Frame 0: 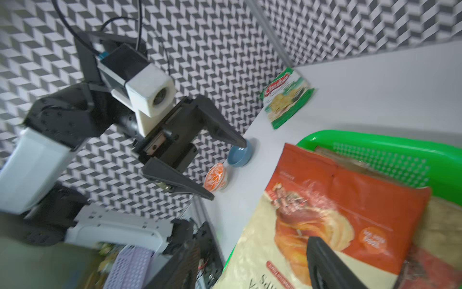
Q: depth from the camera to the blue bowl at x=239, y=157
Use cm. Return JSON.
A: {"value_cm": 64.3}
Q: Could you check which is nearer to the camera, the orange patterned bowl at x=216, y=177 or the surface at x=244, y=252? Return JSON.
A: {"value": "surface at x=244, y=252"}
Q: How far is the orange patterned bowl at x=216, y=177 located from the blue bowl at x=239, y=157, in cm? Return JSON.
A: {"value_cm": 11.6}
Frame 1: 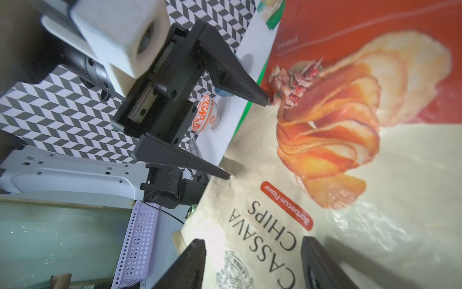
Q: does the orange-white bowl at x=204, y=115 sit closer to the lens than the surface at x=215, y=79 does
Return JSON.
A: {"value": false}
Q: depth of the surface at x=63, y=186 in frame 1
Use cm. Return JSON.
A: {"value_cm": 28.6}
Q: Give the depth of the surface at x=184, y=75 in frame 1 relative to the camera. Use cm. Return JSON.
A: {"value_cm": 14.3}
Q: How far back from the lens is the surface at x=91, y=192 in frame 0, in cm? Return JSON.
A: {"value_cm": 58.7}
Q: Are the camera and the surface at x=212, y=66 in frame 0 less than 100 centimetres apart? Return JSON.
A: {"value": true}
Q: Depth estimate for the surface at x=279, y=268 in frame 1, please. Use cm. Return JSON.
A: {"value_cm": 10.2}
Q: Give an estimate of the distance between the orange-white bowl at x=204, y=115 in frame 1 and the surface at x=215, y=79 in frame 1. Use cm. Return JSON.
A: {"value_cm": 29.6}
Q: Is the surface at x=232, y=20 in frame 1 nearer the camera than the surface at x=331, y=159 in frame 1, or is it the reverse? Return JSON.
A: {"value": "surface at x=331, y=159 in frame 1"}
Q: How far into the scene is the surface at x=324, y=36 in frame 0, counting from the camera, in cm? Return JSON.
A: {"value_cm": 55.2}
